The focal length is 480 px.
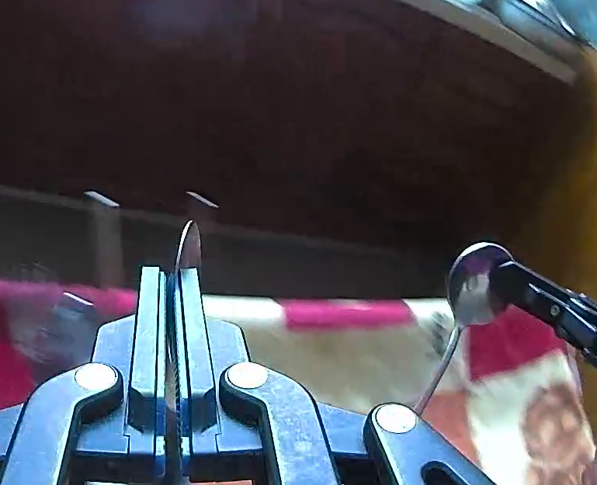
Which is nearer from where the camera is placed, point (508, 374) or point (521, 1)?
point (508, 374)

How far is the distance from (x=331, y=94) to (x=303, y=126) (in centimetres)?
9.9

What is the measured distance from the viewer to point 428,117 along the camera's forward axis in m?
1.142

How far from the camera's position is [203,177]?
1115 millimetres

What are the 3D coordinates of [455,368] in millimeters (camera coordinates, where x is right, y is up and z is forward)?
(187, -147, 524)

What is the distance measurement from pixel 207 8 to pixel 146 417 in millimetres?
895

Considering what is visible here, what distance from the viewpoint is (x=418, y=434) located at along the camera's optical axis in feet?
0.248

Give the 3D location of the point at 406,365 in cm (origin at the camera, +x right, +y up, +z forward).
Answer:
(12.0, -13.0, 49.5)

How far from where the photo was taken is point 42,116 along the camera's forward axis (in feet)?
2.928

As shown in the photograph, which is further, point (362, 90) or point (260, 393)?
point (362, 90)

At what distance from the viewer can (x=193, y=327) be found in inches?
4.00

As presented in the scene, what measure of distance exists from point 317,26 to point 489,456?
0.817 metres

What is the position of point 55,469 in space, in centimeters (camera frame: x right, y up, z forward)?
(-3.2, -3.4, 5.7)

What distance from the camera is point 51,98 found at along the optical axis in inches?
34.20

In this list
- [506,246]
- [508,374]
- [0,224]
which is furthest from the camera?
[506,246]

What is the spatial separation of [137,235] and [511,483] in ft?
3.236

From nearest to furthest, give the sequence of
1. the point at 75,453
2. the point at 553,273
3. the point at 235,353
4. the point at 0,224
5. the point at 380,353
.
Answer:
the point at 75,453
the point at 235,353
the point at 380,353
the point at 0,224
the point at 553,273

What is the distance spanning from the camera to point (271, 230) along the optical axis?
1.296 m

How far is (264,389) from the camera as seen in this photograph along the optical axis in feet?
0.269

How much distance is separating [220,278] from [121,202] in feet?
1.018

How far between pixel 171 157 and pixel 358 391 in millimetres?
771

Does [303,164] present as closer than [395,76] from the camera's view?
No

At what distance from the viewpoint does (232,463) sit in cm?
7.5
